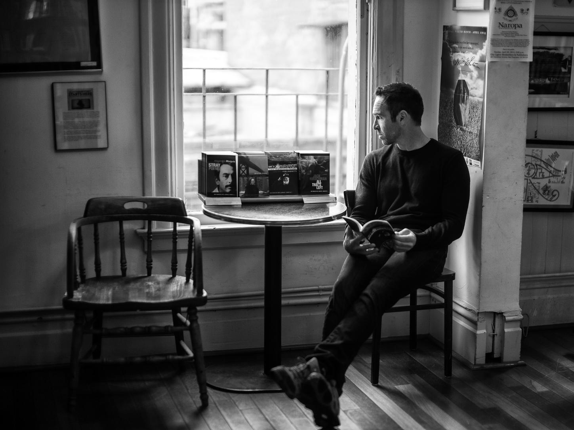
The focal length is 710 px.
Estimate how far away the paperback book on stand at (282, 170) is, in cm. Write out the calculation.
Opposite edges: (282, 151), (282, 195)
Actual span: about 20.6 cm
Span in pixels = 195 - 151 = 44 px
Distance from the camera = focal length * actual span / span in pixels = 710 * 20.6 / 44 = 332.4 cm
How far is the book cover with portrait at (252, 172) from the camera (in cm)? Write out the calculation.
Opposite edges: (252, 151), (254, 197)
Actual span: about 21.4 cm
Span in pixels = sqrt((254 - 252)^2 + (197 - 151)^2) = 46 px
Distance from the camera = focal length * actual span / span in pixels = 710 * 21.4 / 46 = 330.3 cm
